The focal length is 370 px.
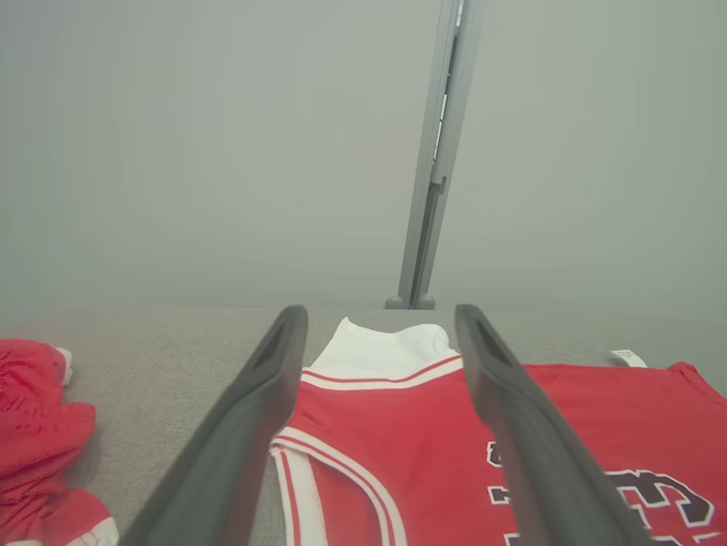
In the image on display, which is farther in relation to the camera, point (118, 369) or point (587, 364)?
point (587, 364)

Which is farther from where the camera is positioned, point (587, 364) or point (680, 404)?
point (587, 364)

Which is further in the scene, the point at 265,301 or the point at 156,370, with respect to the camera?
the point at 265,301

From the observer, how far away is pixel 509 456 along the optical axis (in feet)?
0.225

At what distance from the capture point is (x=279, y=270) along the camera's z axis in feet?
2.490

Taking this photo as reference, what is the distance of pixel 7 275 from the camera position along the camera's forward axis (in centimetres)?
70.8

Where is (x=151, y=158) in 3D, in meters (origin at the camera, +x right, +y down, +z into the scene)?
(-0.358, -0.193, 0.656)

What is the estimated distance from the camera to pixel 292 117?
65.4 cm

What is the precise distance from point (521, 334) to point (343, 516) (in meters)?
0.312

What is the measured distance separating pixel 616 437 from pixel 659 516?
0.223 ft

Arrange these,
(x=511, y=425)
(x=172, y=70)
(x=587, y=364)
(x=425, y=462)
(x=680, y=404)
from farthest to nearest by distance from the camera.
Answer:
(x=172, y=70) → (x=587, y=364) → (x=680, y=404) → (x=425, y=462) → (x=511, y=425)

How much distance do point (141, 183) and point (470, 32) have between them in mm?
624

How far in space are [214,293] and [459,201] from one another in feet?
1.725

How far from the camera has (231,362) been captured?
1.118 ft

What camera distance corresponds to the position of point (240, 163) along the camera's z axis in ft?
2.211

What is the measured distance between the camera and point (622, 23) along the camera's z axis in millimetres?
630

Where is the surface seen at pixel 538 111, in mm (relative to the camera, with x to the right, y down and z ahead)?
(329, -303, 686)

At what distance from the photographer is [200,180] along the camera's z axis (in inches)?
26.67

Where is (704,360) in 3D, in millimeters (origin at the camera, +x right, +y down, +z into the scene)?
(425, 108, 420)

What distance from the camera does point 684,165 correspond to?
0.736 metres

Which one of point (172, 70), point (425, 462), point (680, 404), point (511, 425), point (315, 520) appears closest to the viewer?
point (511, 425)

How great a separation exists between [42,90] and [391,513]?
77.5 centimetres

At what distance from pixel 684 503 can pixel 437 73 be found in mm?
667
